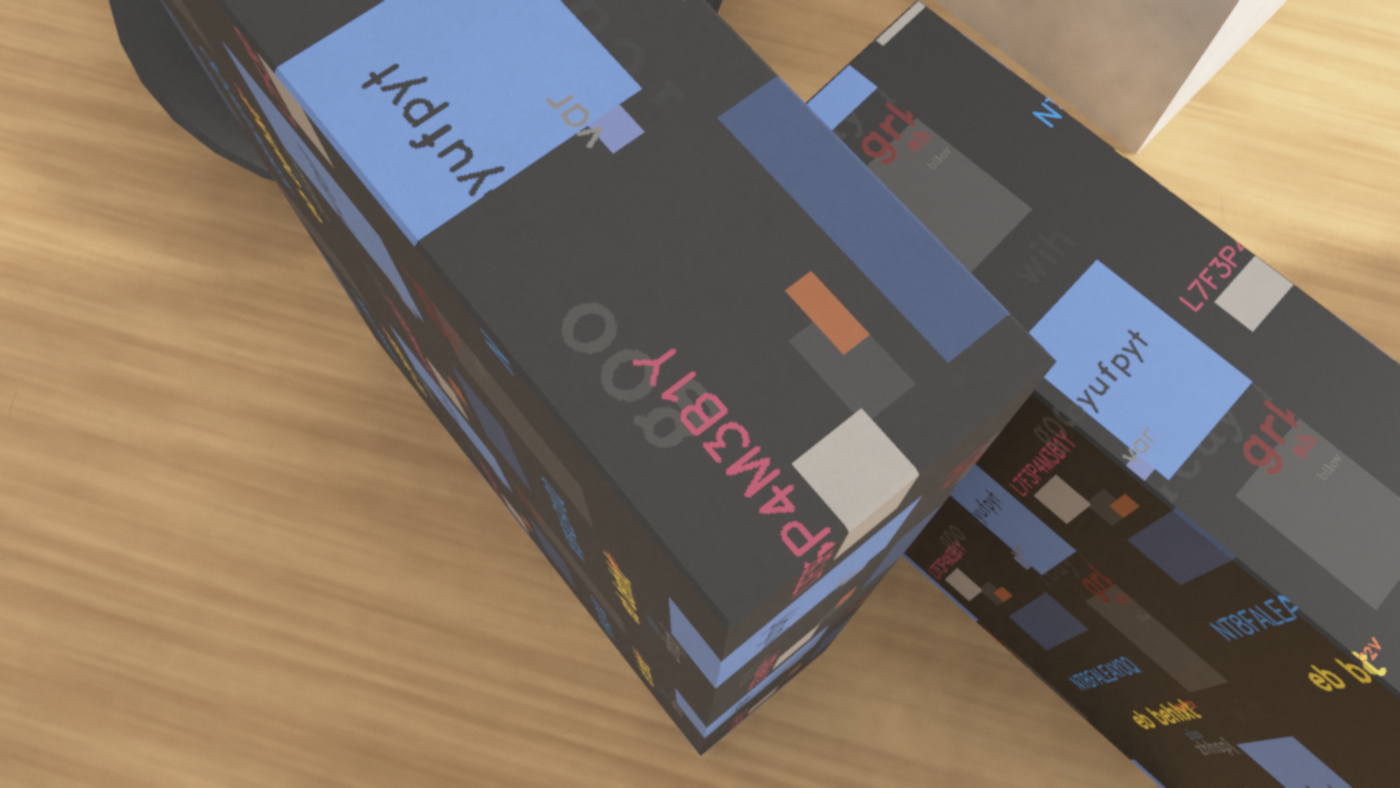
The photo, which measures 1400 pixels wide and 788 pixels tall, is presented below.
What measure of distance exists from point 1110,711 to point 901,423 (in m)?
0.270

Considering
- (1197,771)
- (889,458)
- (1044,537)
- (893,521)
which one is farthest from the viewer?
(1197,771)

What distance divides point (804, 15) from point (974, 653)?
269 mm

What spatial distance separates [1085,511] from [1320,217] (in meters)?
0.259

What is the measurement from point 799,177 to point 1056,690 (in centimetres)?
29.5

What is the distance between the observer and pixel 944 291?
157 millimetres

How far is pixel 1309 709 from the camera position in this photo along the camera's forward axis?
27.6 cm

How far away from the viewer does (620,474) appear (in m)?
0.148

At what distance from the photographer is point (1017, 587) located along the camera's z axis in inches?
14.20

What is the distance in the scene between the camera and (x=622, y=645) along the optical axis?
14.35 inches

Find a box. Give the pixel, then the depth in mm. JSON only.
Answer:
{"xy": [636, 306], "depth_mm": 156}

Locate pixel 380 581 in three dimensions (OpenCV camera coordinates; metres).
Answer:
(-0.112, 0.066, 0.419)

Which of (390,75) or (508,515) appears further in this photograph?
(508,515)

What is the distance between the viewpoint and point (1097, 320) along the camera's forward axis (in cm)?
27.0

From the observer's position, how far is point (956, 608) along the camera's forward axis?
1.372ft

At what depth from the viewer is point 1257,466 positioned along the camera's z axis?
0.259m

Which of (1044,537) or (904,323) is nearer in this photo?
(904,323)

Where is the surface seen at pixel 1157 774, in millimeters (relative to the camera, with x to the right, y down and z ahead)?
(150, 124, 391)
